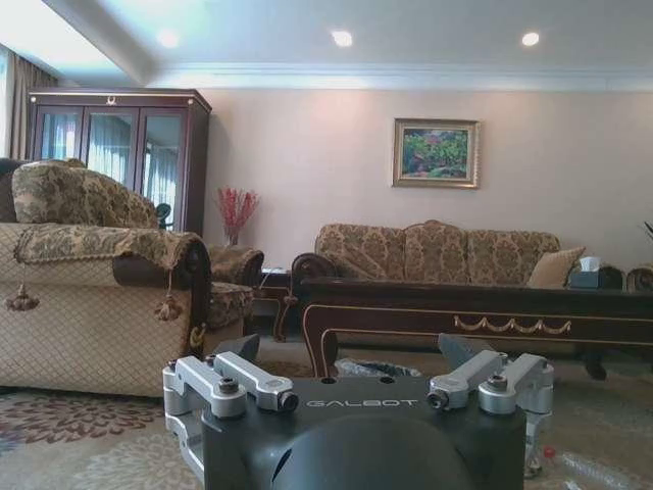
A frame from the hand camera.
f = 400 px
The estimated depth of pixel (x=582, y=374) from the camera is 230 cm.
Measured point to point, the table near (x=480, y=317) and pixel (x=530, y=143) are 274 cm apart.
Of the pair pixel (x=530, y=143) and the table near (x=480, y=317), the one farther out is pixel (x=530, y=143).
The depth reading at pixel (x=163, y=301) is 134 cm.
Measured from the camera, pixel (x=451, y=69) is 372 cm away.
